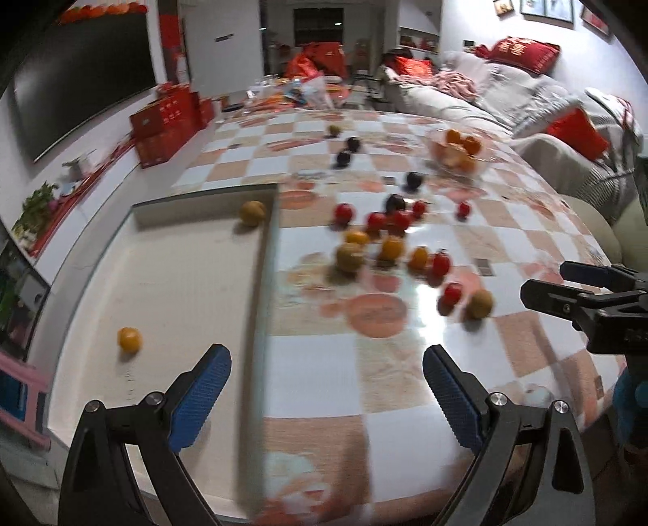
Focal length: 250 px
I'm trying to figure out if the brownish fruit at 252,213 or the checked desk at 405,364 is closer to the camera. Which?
It looks like the checked desk is nearer.

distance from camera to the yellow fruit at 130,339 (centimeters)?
Maybe 14.6 centimeters.

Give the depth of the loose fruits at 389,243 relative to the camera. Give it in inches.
Somewhere near 8.6 inches.

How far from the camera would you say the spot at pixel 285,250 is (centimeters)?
Depth: 23.6 centimeters.

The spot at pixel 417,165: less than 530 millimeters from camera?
yes

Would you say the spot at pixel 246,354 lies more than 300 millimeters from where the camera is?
no

